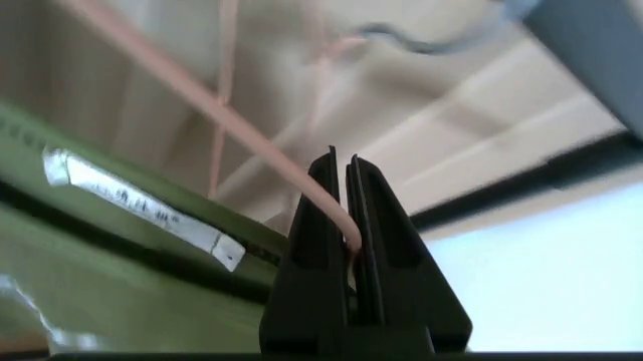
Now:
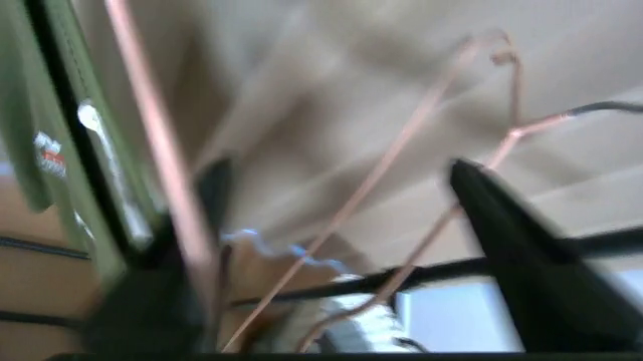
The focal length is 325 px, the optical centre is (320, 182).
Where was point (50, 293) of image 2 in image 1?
out of view
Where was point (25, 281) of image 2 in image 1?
out of view
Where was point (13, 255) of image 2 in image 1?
out of view
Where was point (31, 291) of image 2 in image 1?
out of view
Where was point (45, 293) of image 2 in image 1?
out of view
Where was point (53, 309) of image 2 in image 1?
out of view
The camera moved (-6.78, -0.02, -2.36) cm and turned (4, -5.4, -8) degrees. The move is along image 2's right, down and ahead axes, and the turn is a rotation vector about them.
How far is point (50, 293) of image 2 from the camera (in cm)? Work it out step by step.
In image 1: out of view, so can't triangulate
Depth ~ 76.0 cm
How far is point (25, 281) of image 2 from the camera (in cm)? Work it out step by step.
In image 1: out of view, so can't triangulate
Depth ~ 74.2 cm
